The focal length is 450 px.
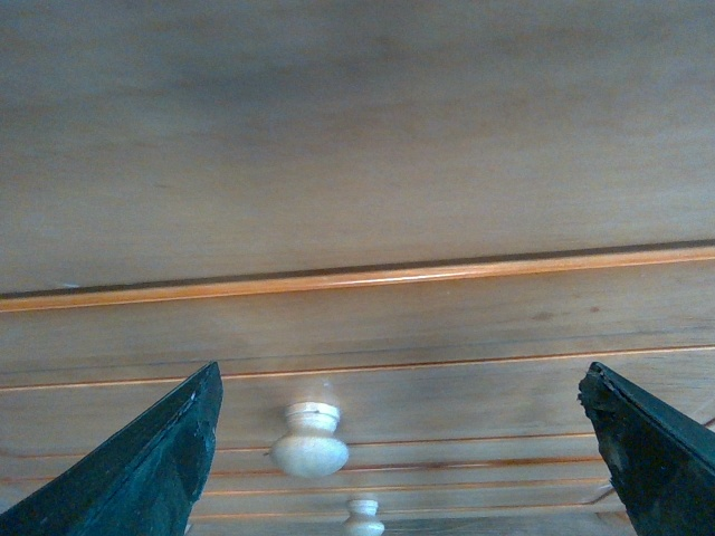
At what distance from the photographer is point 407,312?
0.101 meters

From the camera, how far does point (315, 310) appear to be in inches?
3.95

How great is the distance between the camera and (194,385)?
8.7 centimetres

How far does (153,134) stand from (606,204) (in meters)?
0.074

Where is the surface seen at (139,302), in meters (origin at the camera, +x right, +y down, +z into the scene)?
(-0.049, 0.006, 0.099)

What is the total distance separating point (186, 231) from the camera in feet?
0.265

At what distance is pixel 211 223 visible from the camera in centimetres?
7.9

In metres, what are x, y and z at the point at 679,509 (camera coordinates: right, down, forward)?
(0.054, 0.039, 0.074)

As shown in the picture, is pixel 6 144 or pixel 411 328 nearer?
pixel 6 144

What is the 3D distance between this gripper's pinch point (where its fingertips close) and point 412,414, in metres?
0.057

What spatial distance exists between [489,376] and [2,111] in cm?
12.2

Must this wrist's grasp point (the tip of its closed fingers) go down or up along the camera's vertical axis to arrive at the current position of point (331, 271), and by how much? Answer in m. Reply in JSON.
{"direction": "up", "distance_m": 0.023}

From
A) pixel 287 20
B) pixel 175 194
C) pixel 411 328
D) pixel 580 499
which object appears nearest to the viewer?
pixel 287 20

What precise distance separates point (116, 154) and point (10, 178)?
0.064 ft

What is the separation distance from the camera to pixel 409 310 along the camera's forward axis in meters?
0.101

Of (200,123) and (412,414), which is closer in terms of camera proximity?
(200,123)

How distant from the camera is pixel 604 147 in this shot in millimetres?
66

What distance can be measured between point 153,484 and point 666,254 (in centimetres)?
10.3

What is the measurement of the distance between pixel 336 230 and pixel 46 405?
127 mm

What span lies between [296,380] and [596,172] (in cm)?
9.4

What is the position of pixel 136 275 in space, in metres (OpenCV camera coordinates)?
(-0.046, 0.000, 0.092)

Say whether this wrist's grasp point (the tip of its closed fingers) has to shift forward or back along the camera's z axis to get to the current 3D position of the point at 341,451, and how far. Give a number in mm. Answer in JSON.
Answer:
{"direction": "forward", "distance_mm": 42}

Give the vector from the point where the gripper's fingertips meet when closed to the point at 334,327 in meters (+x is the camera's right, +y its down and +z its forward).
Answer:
(-0.014, -0.010, 0.006)

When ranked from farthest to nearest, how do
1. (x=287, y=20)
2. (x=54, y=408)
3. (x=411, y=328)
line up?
(x=54, y=408) → (x=411, y=328) → (x=287, y=20)

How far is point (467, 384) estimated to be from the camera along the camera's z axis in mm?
132

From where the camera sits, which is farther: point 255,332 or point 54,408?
point 54,408

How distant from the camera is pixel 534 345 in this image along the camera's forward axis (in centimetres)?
11.4
